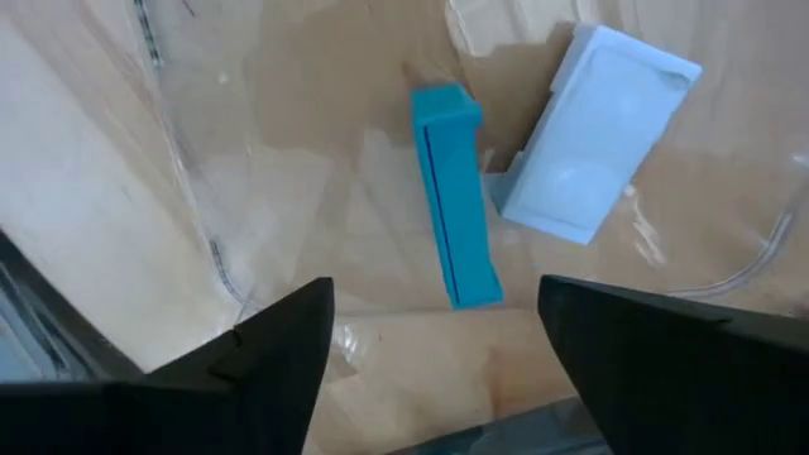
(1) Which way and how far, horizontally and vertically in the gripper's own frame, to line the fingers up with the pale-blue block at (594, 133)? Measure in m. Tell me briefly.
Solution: Move the gripper 0.047 metres right and 0.039 metres up.
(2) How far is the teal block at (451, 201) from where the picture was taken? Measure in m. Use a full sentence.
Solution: The picture puts the teal block at (451, 201) at a depth of 0.111 metres.
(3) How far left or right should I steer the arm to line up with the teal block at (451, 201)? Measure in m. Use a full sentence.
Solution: For the fingers to line up with the teal block at (451, 201), the hand should shift 0.003 metres right.
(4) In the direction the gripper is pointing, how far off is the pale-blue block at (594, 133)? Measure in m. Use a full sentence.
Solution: The pale-blue block at (594, 133) lies ahead of the gripper tips, along the gripper axis, by 0.029 metres.
